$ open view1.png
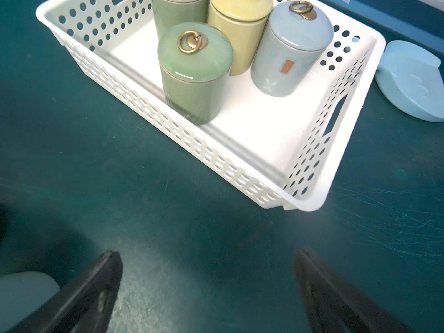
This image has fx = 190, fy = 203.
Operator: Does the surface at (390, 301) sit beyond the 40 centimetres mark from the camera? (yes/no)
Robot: No.
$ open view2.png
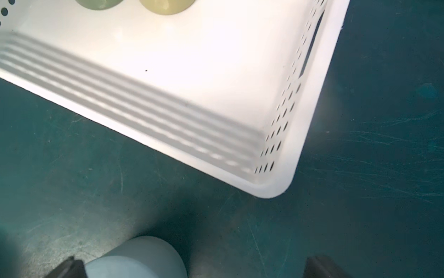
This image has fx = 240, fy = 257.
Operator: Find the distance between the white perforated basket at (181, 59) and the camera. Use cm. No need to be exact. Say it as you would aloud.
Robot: Twenty-seven centimetres.
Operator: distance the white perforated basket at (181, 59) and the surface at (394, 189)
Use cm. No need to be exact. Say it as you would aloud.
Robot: Twenty-five centimetres.
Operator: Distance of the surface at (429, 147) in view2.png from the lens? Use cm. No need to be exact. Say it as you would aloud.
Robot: Twenty-seven centimetres.
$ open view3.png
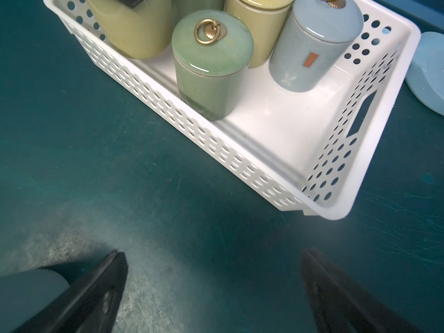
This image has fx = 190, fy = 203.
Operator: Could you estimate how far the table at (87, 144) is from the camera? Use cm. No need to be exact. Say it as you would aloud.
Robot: Twenty-two centimetres.
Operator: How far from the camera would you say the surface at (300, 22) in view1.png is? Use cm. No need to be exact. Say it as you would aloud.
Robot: Twenty-three centimetres.
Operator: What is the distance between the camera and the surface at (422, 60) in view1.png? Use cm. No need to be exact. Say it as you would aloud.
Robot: Thirty-eight centimetres.
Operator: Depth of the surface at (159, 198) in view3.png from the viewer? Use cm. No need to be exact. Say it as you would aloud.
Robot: Twenty-two centimetres.
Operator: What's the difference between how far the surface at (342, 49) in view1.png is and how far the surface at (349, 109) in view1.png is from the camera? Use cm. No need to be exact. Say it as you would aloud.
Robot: Seven centimetres.
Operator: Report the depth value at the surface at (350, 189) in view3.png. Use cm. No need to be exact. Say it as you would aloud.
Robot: Seventeen centimetres.
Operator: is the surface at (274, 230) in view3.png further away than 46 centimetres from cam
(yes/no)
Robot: No.
